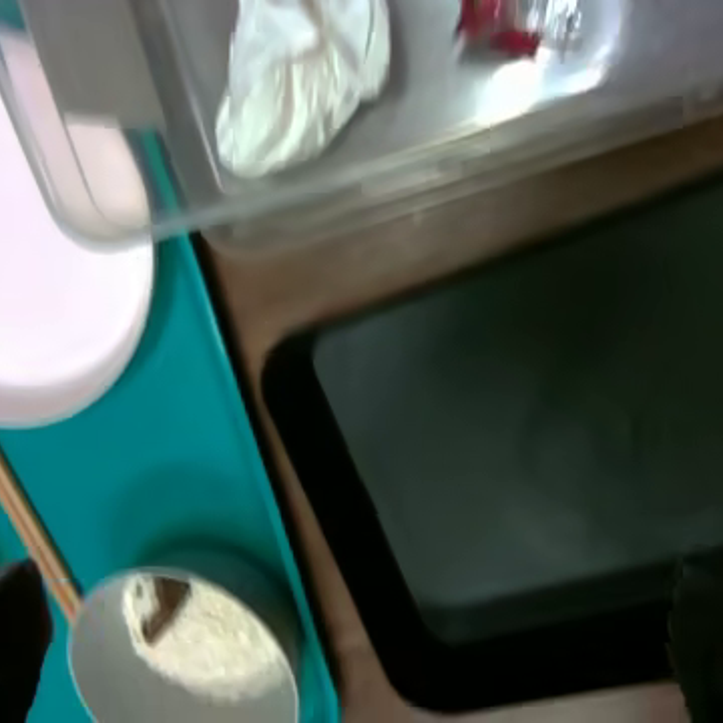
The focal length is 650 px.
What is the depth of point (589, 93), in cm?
24.8
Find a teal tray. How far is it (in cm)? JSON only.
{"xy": [141, 474], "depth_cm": 34.1}
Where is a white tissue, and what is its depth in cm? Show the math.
Pixel: (310, 43)
Opposite edges: (227, 88), (380, 88)
Size in the image = 380 - 227 = 153 px
Actual size: about 5.5 cm
Depth = focal length * actual size / size in the image = 650 * 5.5 / 153 = 23.4 cm
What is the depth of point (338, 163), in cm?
27.1
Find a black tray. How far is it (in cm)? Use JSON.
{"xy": [689, 388], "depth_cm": 26.7}
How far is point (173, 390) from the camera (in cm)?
32.5
